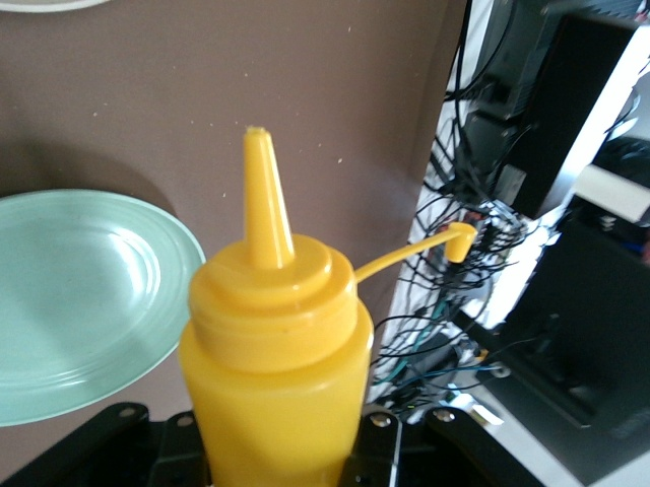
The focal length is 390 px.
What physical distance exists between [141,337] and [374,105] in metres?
0.299

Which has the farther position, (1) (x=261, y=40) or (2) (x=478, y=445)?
(1) (x=261, y=40)

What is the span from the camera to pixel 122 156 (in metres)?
0.253

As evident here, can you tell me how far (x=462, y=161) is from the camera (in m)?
0.505

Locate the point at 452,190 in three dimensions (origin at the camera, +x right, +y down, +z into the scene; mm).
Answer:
(173, -76, 543)

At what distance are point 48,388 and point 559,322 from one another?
2.749 ft

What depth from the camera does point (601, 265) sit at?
2.294ft

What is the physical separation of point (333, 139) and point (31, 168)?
23.4cm

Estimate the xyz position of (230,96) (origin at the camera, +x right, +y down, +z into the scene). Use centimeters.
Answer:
(-6.9, -10.6, 27.9)

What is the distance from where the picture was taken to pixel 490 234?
2.142 ft

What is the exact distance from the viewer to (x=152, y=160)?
269 millimetres

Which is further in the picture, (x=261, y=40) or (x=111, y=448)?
(x=261, y=40)

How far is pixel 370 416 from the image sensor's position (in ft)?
0.375

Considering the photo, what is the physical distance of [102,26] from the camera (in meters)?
0.210

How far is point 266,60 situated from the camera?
0.281 meters

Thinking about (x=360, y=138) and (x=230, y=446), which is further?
(x=360, y=138)

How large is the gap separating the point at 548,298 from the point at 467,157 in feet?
1.488
